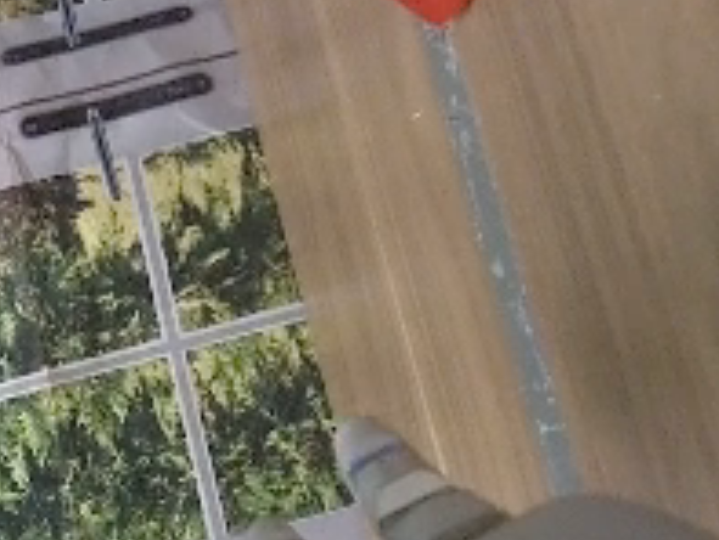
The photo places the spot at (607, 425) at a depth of 23.9 cm.
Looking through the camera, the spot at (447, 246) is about 30.9 cm away.
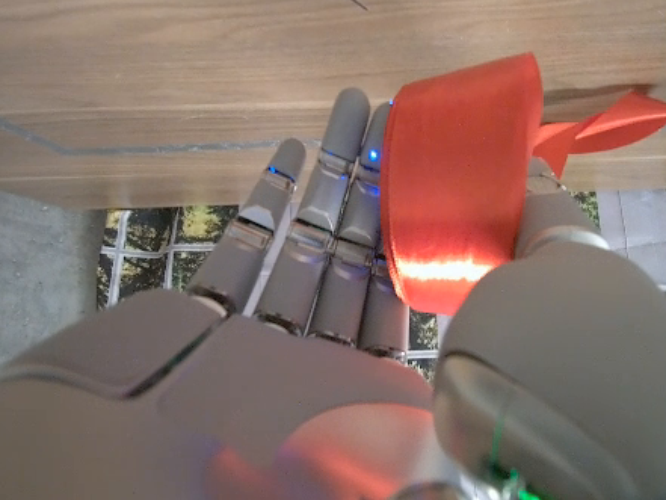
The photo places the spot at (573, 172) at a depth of 50.9 cm.
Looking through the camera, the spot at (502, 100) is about 8.9 cm away.
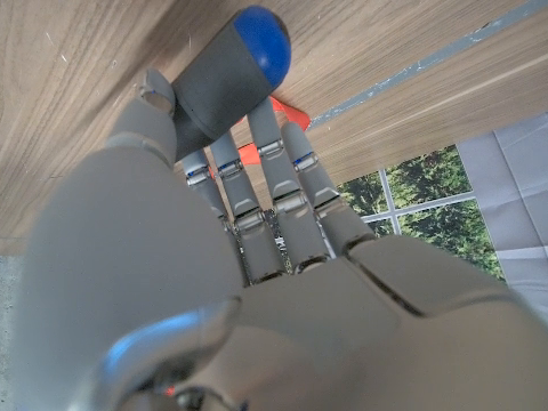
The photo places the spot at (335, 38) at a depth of 22.4 cm.
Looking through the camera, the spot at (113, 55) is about 18.3 cm away.
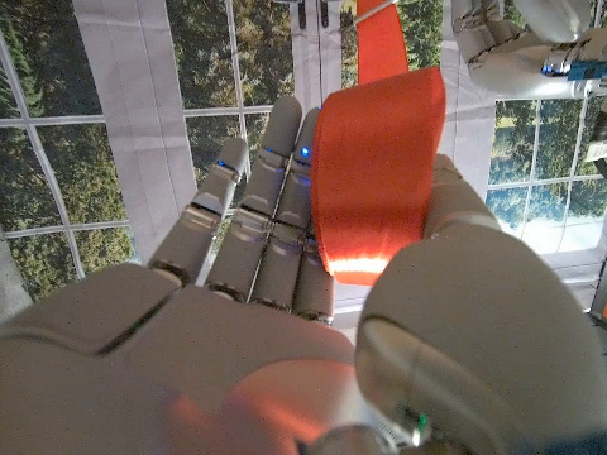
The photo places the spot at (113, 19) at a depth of 54.0 cm.
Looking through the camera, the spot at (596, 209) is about 78.2 cm away.
